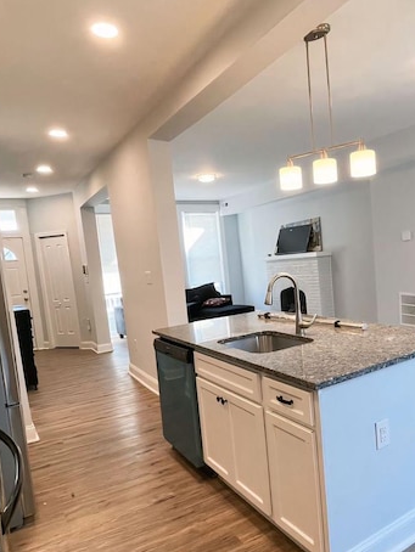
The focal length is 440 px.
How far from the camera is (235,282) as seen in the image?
395 inches

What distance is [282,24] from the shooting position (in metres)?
2.14

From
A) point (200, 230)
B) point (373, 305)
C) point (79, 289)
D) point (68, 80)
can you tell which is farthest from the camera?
point (200, 230)

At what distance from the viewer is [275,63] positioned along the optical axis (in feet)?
10.3

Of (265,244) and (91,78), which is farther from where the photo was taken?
(265,244)

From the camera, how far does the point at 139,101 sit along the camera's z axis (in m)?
3.77

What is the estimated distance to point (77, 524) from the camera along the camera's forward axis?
2.49 m

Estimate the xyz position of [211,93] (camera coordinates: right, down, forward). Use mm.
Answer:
(52, -1202, 3003)

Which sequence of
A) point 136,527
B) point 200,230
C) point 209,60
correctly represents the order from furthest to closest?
point 200,230
point 209,60
point 136,527

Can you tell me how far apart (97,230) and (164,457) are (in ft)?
18.3

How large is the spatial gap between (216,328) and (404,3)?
2252mm

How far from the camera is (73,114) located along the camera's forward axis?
13.4 feet

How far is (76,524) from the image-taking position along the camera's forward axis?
2.50 meters

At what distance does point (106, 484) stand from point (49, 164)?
14.0 feet

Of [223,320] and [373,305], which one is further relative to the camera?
[373,305]

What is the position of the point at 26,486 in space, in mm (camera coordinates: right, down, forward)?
(-1004, 1210, 2590)

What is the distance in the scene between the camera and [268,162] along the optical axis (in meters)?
6.30

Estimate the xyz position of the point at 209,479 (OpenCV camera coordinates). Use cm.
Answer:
(3, 134, 279)

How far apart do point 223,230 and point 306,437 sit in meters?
8.37

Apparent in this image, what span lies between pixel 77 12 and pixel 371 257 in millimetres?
5157

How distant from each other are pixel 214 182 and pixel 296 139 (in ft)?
8.60

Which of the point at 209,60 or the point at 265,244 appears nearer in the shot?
the point at 209,60

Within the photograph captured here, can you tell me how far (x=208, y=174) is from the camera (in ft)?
22.7
